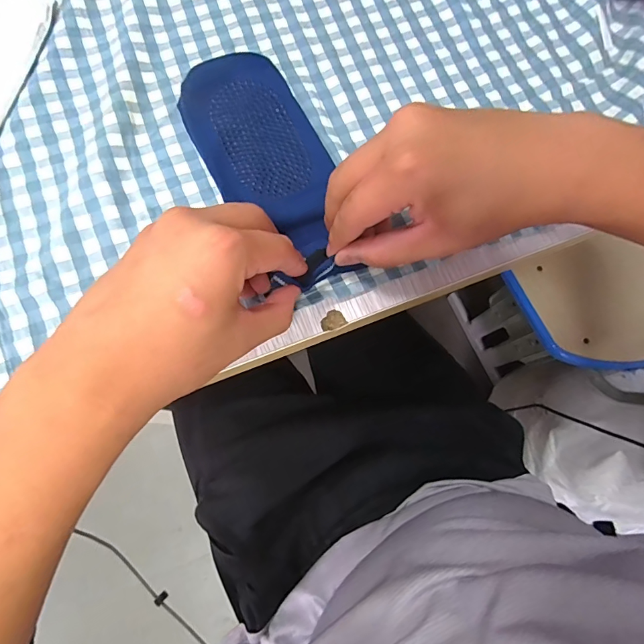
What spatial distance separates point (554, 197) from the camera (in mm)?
216

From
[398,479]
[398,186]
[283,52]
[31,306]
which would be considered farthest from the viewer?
[398,479]

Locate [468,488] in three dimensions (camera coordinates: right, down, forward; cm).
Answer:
(15.3, 17.4, 42.4)

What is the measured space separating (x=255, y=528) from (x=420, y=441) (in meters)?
0.203

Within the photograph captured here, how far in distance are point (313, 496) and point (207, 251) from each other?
0.344m

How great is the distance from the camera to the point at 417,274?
29.1cm

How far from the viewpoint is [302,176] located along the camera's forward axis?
301 millimetres

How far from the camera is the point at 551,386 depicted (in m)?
0.734

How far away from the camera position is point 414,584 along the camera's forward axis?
293 millimetres

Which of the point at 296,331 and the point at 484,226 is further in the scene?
the point at 296,331

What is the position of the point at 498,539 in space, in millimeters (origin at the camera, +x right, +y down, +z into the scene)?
(134, 165, 309)

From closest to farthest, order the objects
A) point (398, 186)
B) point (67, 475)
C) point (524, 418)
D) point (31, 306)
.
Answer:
1. point (67, 475)
2. point (398, 186)
3. point (31, 306)
4. point (524, 418)

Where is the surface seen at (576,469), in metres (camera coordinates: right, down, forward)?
(0.418, 0.243, 0.667)

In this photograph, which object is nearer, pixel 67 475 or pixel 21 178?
pixel 67 475

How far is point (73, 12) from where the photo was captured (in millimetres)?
330

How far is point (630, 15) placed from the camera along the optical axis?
0.340m

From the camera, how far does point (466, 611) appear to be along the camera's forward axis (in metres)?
0.268

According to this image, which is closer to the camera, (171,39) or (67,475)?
(67,475)

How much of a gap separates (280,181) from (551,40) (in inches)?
10.42

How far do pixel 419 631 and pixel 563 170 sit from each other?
29.7 cm

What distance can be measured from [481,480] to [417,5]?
46.4 centimetres

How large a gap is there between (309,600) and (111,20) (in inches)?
21.16

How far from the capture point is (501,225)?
219mm
